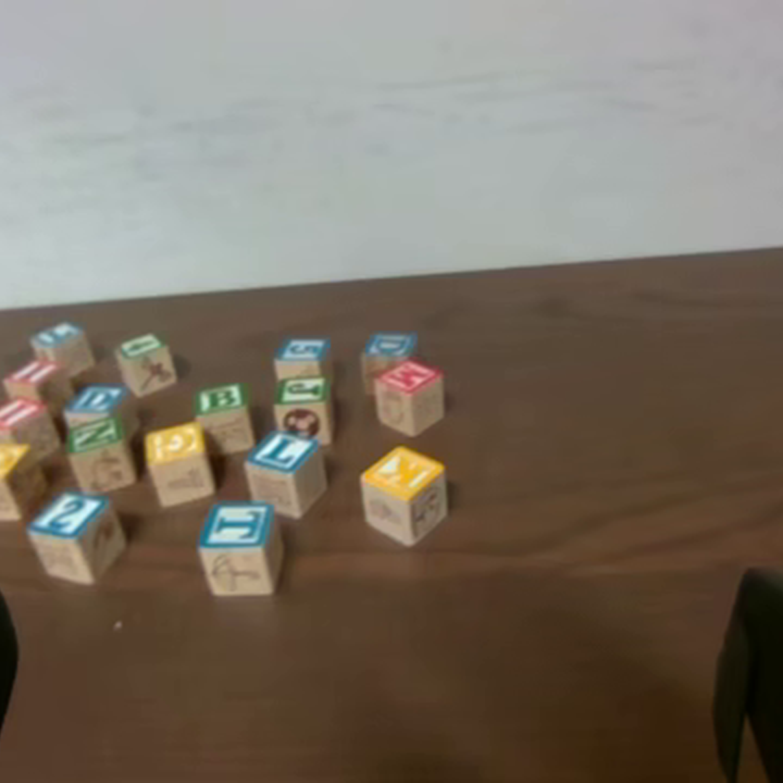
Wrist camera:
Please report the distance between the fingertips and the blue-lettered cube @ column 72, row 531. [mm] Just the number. 268
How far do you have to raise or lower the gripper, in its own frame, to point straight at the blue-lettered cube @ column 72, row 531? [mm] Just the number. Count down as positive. 125
